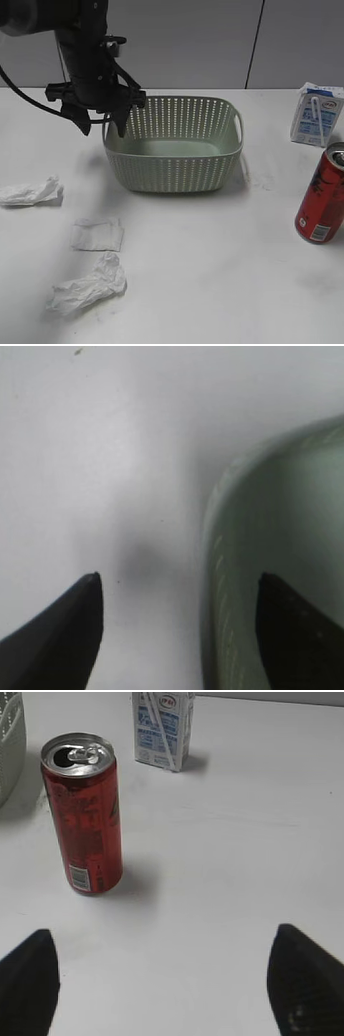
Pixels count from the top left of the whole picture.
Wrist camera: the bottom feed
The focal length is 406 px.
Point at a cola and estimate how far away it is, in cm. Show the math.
Location: (83, 815)
Opposite edges: (52, 815), (118, 812)
Size in the image = sqrt((118 - 52)^2 + (815 - 812)^2) = 66 px
True size ≈ 5.2 cm
Depth = focal length * true size / size in the image = 406 * 5.2 / 66 = 32.0 cm
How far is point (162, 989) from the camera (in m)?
0.330
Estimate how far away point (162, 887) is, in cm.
39.4
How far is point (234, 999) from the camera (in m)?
0.326
